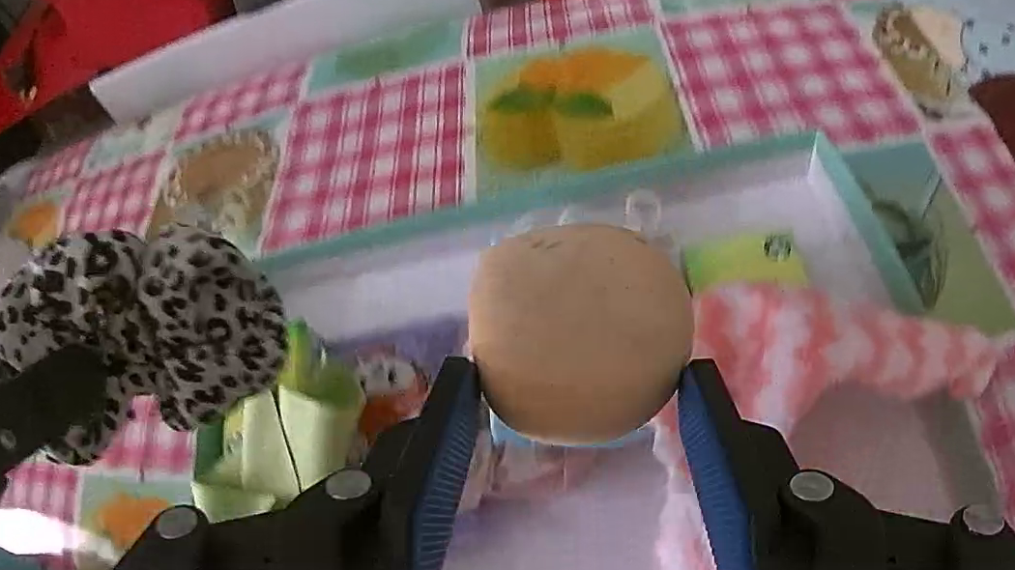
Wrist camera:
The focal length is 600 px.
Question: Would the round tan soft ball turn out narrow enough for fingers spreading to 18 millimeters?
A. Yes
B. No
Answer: B

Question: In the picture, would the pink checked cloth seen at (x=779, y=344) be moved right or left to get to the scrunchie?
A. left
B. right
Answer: A

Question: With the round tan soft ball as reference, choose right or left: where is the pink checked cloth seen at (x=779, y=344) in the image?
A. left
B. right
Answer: B

